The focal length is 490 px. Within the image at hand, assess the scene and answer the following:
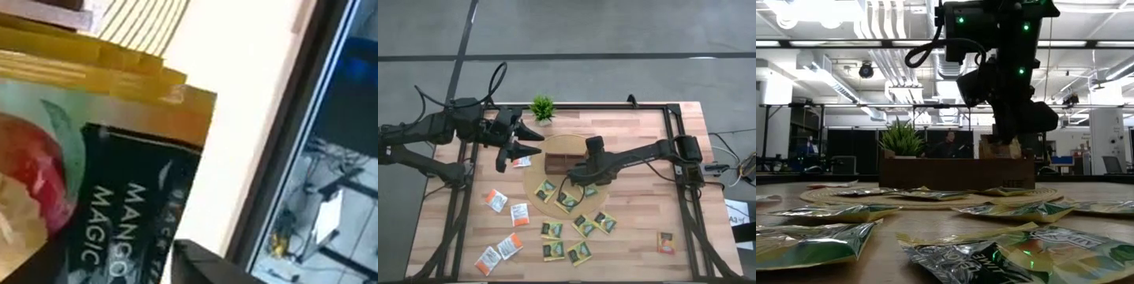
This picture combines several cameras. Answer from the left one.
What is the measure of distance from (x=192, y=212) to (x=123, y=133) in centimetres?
23.4

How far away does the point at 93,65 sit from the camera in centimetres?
10.0

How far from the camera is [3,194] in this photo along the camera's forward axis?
0.306 feet

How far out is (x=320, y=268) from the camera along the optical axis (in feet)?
10.647

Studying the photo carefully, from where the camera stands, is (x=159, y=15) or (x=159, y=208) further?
(x=159, y=15)

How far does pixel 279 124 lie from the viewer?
37.1cm

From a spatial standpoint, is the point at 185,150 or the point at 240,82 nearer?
the point at 185,150

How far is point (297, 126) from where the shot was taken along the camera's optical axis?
1.205 ft

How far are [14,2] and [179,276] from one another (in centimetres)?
7.1

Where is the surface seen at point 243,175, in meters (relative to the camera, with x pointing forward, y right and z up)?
(0.364, 0.037, -0.024)

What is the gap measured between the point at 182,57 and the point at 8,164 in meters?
0.170

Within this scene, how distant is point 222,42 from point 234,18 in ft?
0.046

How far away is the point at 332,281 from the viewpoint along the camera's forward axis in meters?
3.272

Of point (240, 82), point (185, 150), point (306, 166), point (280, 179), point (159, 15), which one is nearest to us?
point (185, 150)

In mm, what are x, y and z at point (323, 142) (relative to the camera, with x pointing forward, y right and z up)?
(2609, 641, -7)

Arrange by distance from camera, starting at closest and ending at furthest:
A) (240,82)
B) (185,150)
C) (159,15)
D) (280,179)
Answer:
(185,150)
(159,15)
(240,82)
(280,179)

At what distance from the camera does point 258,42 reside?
311 millimetres

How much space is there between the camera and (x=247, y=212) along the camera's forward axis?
0.386 meters

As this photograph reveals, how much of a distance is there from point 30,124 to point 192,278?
0.144 ft

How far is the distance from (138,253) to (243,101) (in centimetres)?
23.2

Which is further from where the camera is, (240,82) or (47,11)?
(240,82)

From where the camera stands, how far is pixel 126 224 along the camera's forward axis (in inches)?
3.91

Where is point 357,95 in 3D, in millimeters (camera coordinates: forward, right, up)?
(2487, 754, 207)
